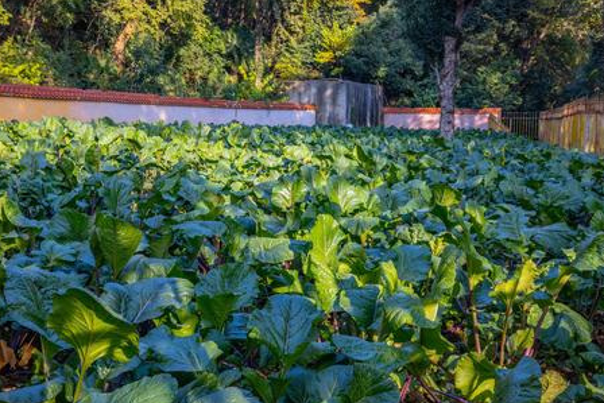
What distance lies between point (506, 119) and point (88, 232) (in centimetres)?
3685

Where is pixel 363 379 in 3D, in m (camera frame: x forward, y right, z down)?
(1.03, 0.09, 0.28)

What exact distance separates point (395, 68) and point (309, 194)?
37121mm

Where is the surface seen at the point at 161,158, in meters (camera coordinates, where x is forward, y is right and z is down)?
(4.96, -1.06, -0.33)

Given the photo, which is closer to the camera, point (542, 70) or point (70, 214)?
point (70, 214)

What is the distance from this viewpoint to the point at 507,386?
1030mm

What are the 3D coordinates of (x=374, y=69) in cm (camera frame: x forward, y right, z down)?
(3832, 412, -758)

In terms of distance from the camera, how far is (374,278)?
1523 mm

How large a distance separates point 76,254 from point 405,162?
4270 millimetres

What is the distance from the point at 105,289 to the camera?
3.94ft

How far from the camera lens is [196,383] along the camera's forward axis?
3.42 feet

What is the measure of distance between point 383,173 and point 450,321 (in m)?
2.31

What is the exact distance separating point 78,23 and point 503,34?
23.6 metres

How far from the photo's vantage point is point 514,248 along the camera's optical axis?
7.21 ft

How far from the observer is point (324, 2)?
39.0 meters

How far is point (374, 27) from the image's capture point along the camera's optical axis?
126 ft

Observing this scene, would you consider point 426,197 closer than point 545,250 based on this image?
No

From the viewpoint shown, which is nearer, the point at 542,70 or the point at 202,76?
the point at 202,76

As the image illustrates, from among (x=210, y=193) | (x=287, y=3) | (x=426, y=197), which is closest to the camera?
(x=210, y=193)

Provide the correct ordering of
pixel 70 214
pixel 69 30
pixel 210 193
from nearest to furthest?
pixel 70 214 < pixel 210 193 < pixel 69 30

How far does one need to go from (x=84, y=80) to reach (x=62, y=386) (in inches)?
1111

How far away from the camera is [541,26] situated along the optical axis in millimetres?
38230

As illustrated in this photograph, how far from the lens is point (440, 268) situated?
1591 millimetres
